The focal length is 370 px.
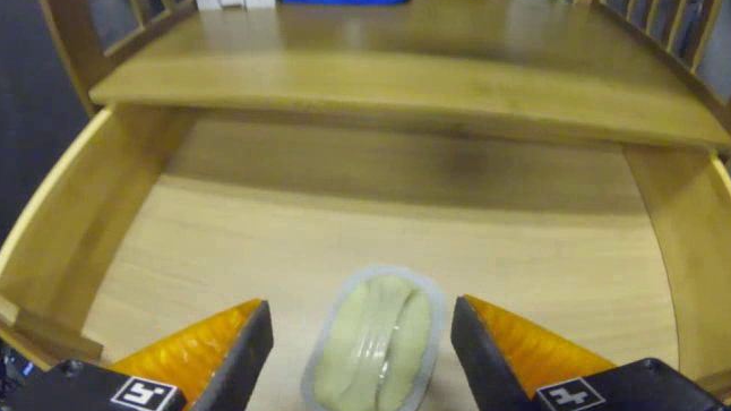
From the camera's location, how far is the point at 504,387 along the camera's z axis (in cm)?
8.9

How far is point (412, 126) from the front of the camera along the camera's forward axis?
36.1 centimetres

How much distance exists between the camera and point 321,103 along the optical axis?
0.667ft

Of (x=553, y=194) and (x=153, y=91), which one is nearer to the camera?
(x=153, y=91)

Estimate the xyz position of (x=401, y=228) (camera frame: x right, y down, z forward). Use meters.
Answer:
(0.027, 0.020, 0.282)

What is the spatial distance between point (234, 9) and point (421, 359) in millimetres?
416

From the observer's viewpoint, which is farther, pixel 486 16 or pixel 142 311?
pixel 486 16

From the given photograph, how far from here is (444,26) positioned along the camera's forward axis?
0.906 feet

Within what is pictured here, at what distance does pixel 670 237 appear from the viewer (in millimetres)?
238

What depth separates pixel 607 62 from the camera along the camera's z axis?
0.787 ft

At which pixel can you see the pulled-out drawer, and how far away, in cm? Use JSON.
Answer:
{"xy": [88, 225], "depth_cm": 22.6}

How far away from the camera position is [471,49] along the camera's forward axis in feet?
0.802

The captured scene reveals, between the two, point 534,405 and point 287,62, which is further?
point 287,62

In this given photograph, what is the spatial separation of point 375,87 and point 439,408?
0.234 meters

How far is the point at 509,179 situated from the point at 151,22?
15.51 inches

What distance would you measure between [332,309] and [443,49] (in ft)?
0.751

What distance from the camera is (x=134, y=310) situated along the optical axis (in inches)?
8.92

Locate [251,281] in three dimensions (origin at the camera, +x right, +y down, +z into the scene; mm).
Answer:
(-82, 65, 251)
